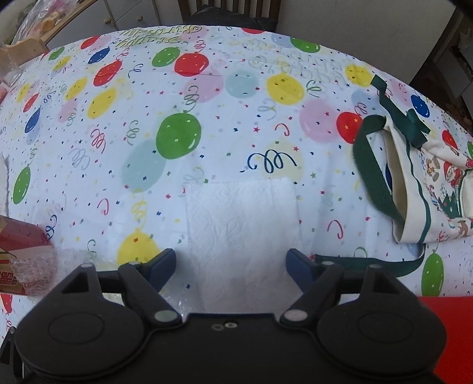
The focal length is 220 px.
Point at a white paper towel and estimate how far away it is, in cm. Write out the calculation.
Position in the image: (244, 227)
Edge pixels: (190, 251), (300, 245)
Size in the image = √((300 − 190)² + (251 − 245)²) = 110 px
Physical size ≈ 8.1 cm
Distance from the camera = focal length × physical size ÷ size in the image = 220 × 8.1 ÷ 110 = 16.2 cm
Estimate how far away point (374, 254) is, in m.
0.149
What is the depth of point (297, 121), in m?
0.186
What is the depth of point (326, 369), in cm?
3.7
